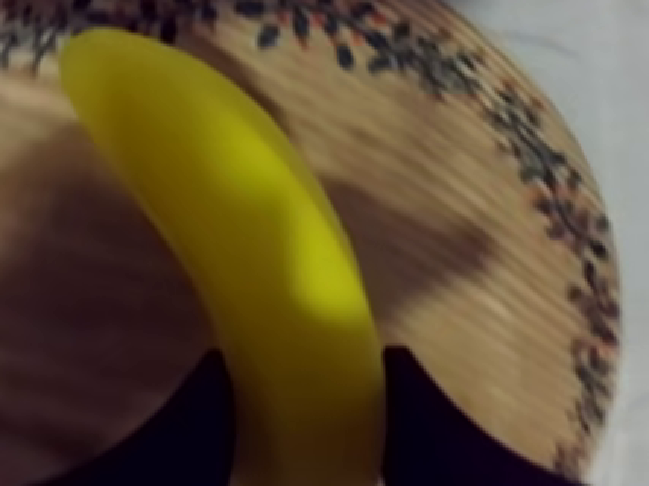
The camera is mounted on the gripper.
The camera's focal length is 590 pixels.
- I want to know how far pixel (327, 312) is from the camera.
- roughly 10.9 centimeters
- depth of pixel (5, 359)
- roughly 15.2 centimeters
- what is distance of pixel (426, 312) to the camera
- roughly 18.6 centimeters
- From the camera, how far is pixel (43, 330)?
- roughly 15.4 centimeters
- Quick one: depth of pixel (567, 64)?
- roughly 18.4 centimeters
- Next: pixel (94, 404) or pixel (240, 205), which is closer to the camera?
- pixel (240, 205)
